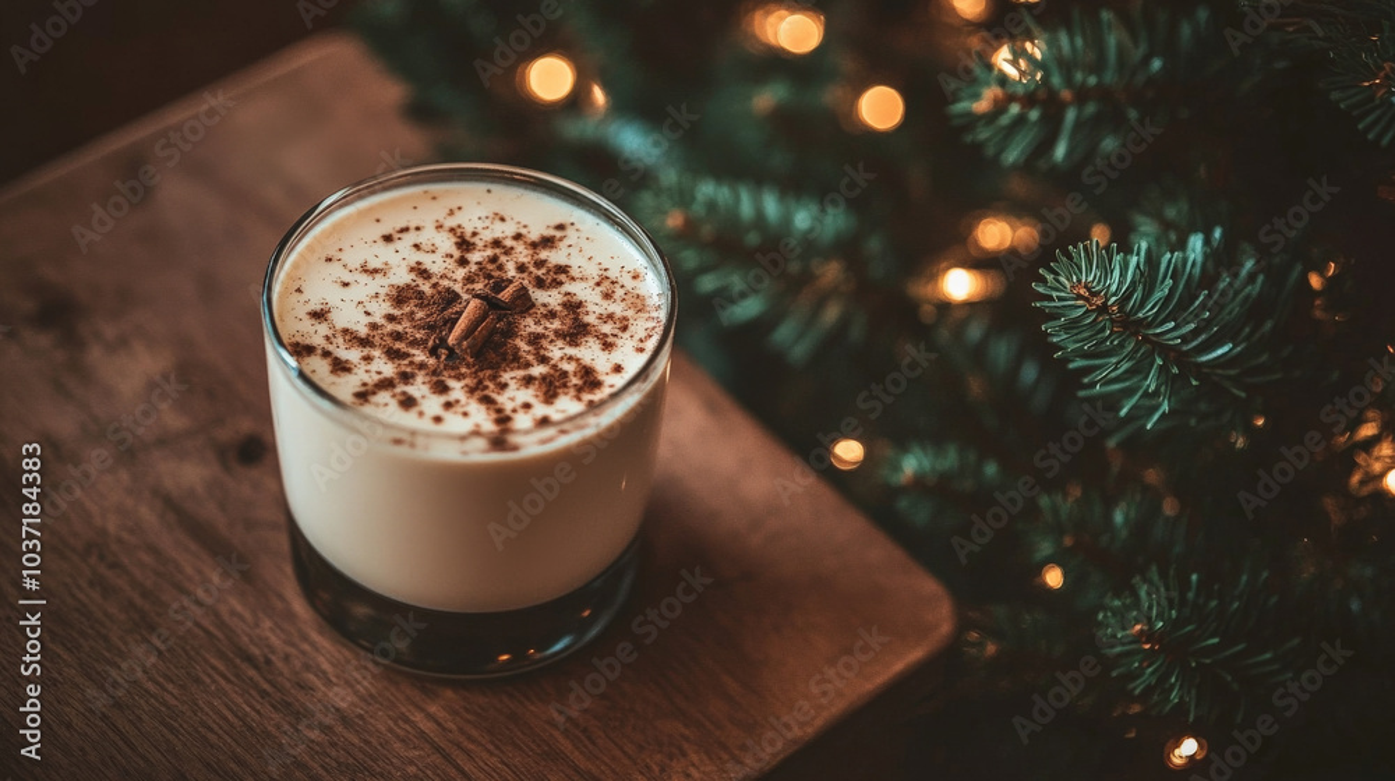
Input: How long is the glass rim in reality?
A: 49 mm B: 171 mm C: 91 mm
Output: C
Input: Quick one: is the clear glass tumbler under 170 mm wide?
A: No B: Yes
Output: B
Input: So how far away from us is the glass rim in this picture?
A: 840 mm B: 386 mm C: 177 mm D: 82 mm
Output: B
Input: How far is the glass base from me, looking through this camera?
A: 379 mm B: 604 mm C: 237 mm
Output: A
